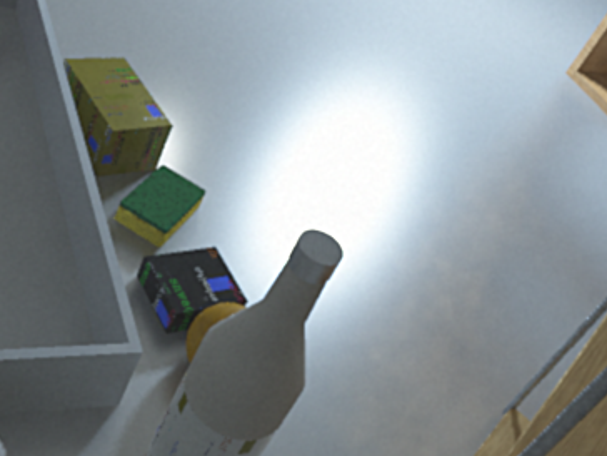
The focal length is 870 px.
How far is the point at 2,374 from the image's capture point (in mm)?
662

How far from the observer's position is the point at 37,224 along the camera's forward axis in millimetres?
855

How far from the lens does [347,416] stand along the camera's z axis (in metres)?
0.841

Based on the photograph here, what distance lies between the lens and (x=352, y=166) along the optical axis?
1149 mm

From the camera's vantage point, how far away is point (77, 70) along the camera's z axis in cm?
95.0

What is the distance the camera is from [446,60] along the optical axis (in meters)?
1.489

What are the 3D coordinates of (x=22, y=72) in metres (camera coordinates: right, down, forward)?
(-0.328, -0.181, 1.013)

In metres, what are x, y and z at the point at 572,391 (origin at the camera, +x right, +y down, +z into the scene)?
(0.185, 0.112, 0.606)

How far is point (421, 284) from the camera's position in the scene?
3.373ft

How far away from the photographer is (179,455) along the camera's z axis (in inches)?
24.21

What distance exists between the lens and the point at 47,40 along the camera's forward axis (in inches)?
37.66
